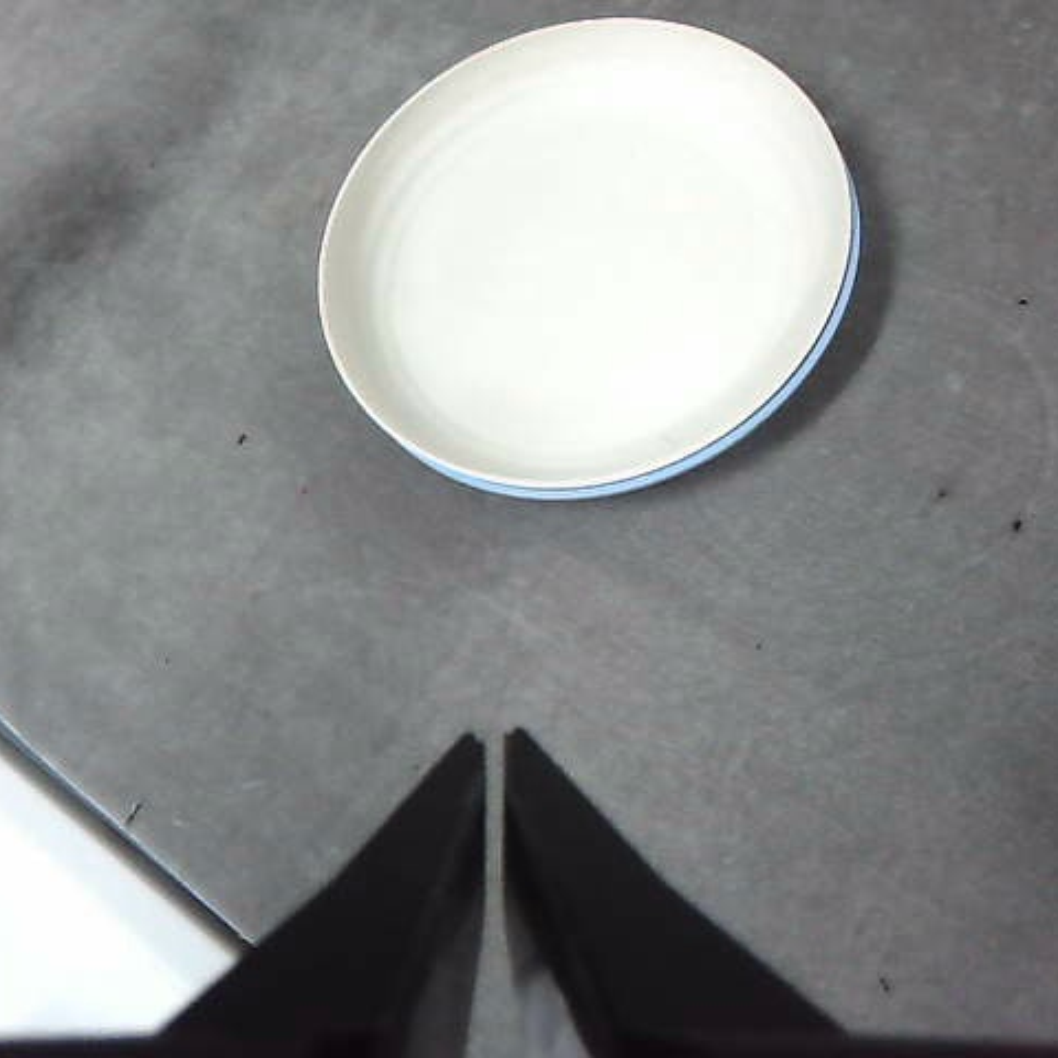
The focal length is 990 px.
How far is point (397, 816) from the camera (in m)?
0.098
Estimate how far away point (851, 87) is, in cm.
40.6
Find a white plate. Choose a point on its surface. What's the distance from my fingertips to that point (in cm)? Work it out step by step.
Where the fingertips would meet: at (497, 764), depth ≈ 12.3 cm
White plate: at (591, 247), depth ≈ 40.4 cm
Forward = object depth - fingertip depth = 40.4 - 12.3 = 28.1 cm
Right of the fingertips ≈ 4.1 cm
Down from the fingertips ≈ -14.3 cm
Distance = √(forward² + right² + down²) = √(28.1² + 4.1² + (-14.3)²) = 31.8 cm
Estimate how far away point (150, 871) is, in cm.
37.2
